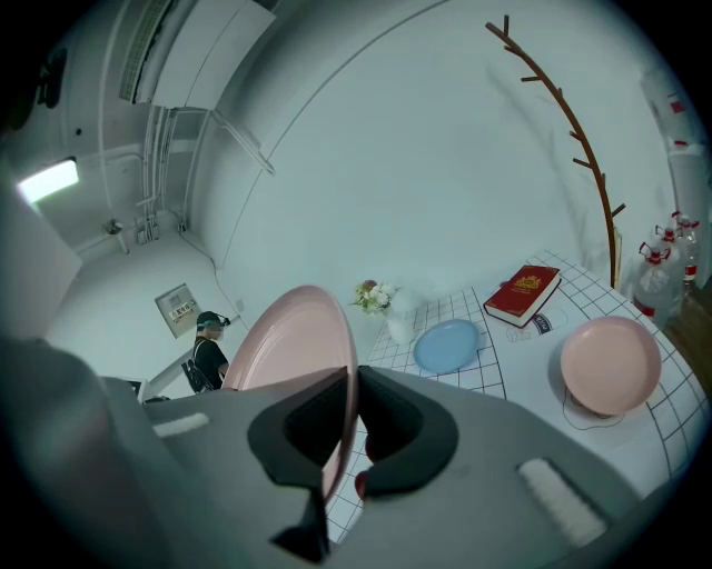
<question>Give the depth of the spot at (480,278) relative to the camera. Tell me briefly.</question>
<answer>Roughly 72.2 cm.</answer>
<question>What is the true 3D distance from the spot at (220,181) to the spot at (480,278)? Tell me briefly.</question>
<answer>Roughly 222.5 cm in a straight line.</answer>
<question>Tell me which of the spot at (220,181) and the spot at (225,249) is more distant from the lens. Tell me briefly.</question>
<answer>The farther one is the spot at (225,249).</answer>
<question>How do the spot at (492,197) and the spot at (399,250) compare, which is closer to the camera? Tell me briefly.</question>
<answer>The spot at (492,197) is closest.</answer>
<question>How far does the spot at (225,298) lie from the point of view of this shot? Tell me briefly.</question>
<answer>Roughly 193.3 cm from the viewpoint.</answer>
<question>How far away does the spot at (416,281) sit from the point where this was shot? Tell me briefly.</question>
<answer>Roughly 88.9 cm from the viewpoint.</answer>
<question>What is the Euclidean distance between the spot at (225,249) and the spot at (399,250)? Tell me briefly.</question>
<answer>190.7 cm or so.</answer>
